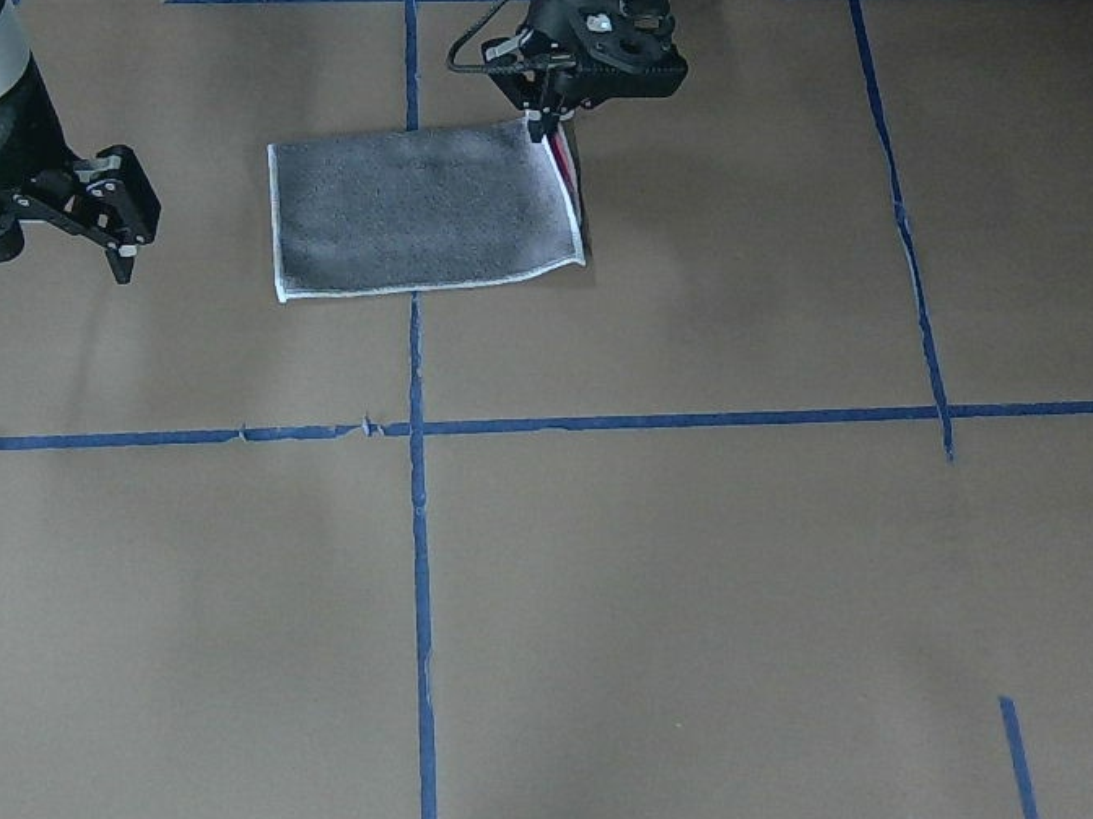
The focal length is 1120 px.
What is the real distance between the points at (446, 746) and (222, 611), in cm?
17.8
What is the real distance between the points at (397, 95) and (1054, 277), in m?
0.56
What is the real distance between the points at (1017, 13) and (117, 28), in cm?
80.1
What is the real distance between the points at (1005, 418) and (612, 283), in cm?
31.6
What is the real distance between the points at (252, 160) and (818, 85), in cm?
48.7
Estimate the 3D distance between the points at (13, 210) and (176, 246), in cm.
24.3
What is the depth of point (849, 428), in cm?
85.0
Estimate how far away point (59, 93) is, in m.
0.93
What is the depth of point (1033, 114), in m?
0.97
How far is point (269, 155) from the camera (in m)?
0.92
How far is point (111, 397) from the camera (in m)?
0.84
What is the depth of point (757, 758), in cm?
75.1
